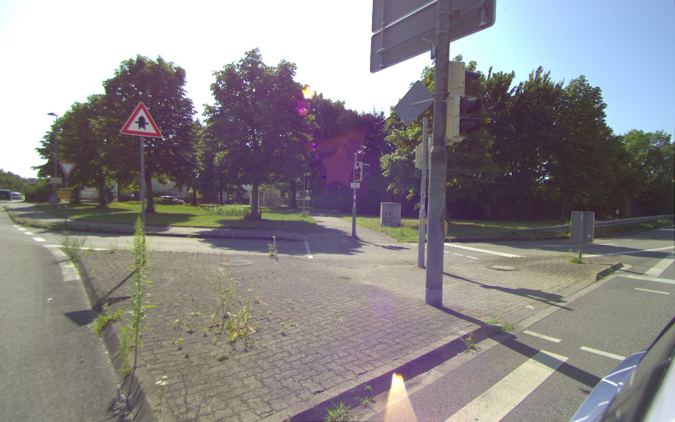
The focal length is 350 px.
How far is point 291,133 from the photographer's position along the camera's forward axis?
2137 centimetres

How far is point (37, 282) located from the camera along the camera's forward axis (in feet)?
20.8

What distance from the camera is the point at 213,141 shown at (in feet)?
67.4

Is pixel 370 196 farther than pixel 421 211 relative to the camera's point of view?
Yes

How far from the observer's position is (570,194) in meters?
27.6

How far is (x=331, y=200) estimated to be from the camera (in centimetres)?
4888

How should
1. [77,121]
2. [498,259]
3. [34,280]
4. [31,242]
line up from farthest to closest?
[77,121] → [31,242] → [498,259] → [34,280]

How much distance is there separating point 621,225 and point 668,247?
8.41 meters

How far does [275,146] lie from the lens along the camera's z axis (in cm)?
1964

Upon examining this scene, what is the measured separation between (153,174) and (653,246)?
3165 centimetres

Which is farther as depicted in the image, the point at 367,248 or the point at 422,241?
the point at 422,241

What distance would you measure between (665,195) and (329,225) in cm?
4422

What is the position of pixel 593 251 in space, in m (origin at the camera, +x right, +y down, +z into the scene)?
(8.54, 1.39, 11.42)

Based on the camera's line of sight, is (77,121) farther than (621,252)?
Yes

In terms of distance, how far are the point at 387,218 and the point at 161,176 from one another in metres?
21.0

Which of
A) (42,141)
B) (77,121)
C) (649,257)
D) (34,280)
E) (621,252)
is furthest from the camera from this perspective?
(42,141)

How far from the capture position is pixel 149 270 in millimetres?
7197

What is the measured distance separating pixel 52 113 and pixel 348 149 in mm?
27454

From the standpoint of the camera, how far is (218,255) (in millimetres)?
9183

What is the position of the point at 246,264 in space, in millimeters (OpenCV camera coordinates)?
(-1959, 1260, 7889)

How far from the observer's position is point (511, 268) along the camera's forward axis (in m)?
8.19

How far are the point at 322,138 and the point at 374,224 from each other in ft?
67.0

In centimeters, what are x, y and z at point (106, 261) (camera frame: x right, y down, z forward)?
(-515, 120, 794)
